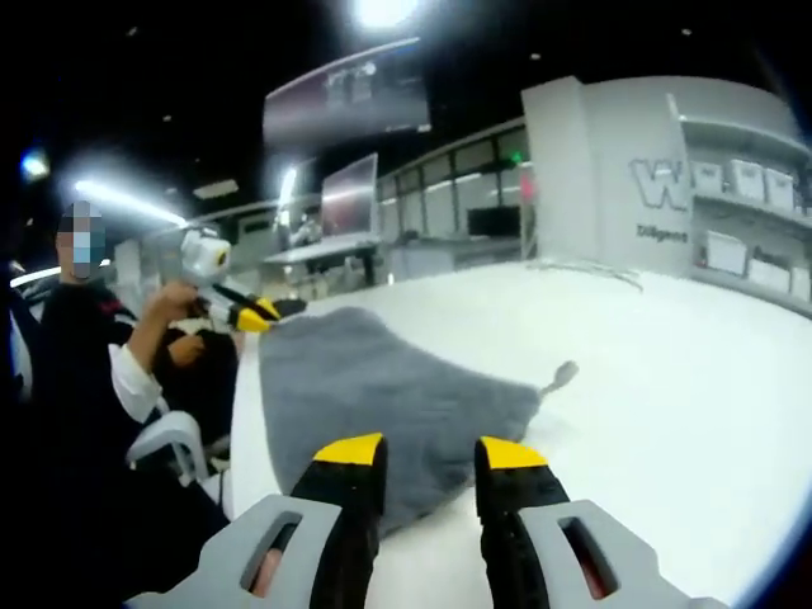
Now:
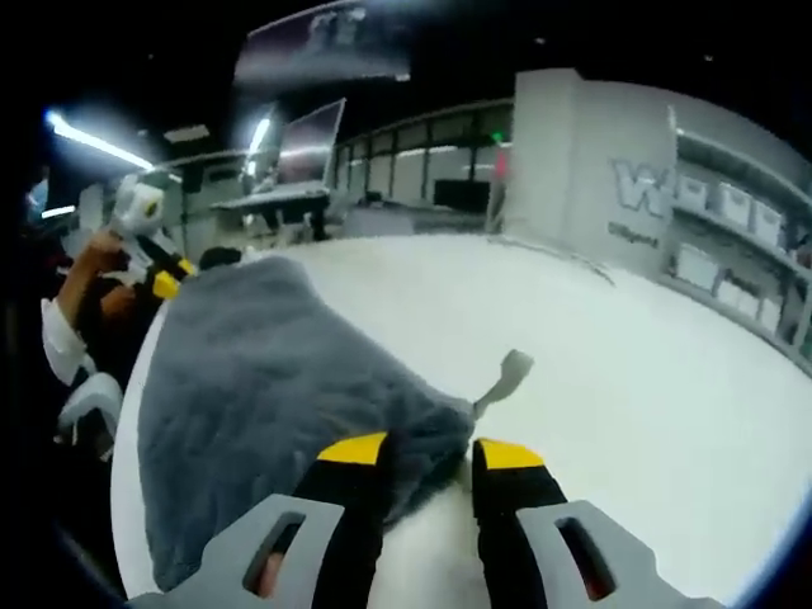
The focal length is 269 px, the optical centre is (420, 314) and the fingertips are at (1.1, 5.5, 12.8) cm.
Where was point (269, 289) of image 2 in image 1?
[356, 333]
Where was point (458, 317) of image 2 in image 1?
[512, 339]
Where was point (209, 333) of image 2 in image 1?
[310, 371]
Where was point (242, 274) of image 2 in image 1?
[325, 322]
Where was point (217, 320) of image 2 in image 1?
[315, 360]
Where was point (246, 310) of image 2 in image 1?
[339, 350]
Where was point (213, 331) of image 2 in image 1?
[314, 370]
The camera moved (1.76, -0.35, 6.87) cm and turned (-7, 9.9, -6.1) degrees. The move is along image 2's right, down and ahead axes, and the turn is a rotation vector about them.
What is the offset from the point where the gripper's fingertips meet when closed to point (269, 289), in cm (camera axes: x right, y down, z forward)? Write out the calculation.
In image 1: (356, 333)
Lens distortion: too large to triangulate
Estimated depth ≈ 23.3 cm
Right of the camera ≈ -14.8 cm
Down from the camera ≈ -2.4 cm
From the fingertips = (right, down, depth) - fingertips = (-14.8, -2.4, 23.3) - (1.1, 5.5, 12.8) = (-15.9, -7.9, 10.5) cm
Between the fingers? no
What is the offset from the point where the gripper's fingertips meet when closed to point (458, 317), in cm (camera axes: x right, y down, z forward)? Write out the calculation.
In image 1: (512, 339)
Lens distortion: small
Without the rotation = (512, 339) rotated by (7, -9.9, 6.1) degrees = (461, 312)
Shift in y = 312 - 317 = -5 px, too small to triangulate
Estimated depth ≈ 28.6 cm
Right of the camera = (x - centre x) * depth / focal length = (458 - 420) * 28.6 / 269 = 4.0 cm
Down from the camera = (y - centre y) * depth / focal length = (317 - 314) * 28.6 / 269 = 0.3 cm
From the fingertips = (right, down, depth) - fingertips = (4.0, 0.3, 28.6) - (1.1, 5.5, 12.8) = (2.9, -5.2, 15.8) cm
Between the fingers? no
